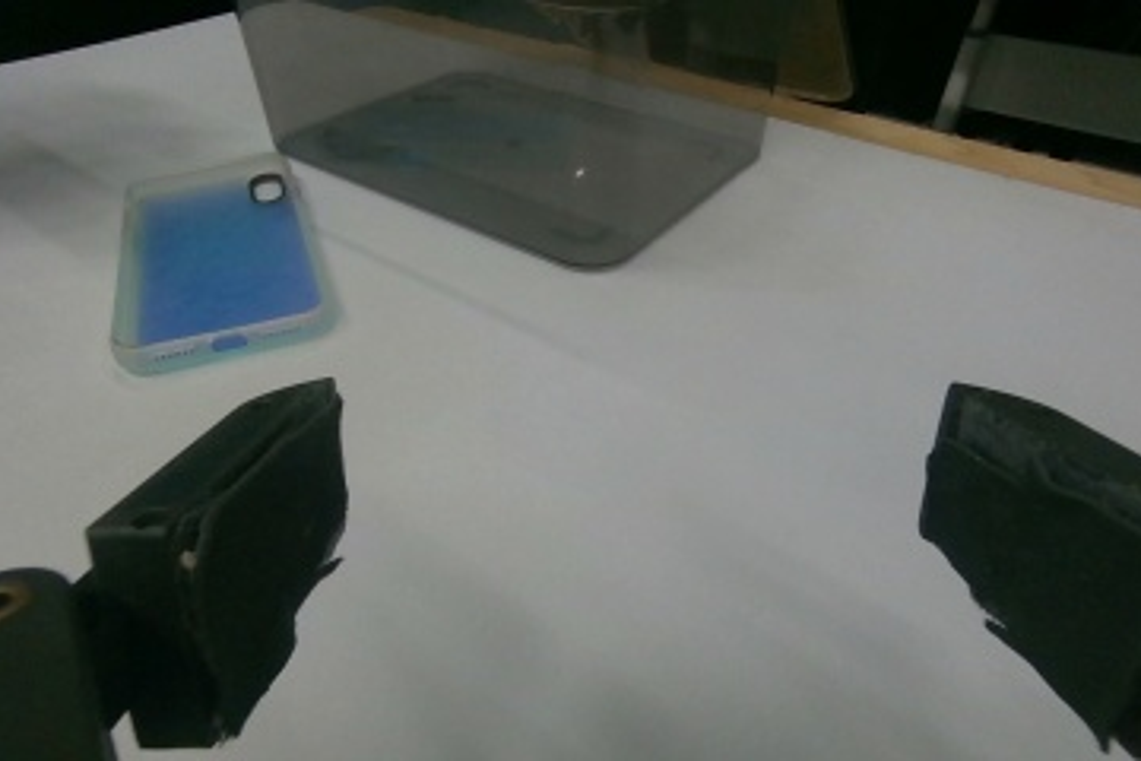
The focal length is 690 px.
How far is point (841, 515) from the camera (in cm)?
19.2
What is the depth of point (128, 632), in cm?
6.3
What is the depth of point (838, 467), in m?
0.20
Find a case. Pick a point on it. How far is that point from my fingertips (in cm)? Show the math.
Where the fingertips would meet: pixel (617, 432), depth ≈ 11.2 cm
Case: pixel (217, 261), depth ≈ 28.7 cm
Forward = object depth − fingertip depth = 28.7 − 11.2 = 17.5 cm
Right of the fingertips ≈ -15.3 cm
Down from the fingertips ≈ -5.9 cm
Straight-line distance = √(forward² + right² + down²) = √(17.5² + (-15.3)² + (-5.9)²) = 24.0 cm
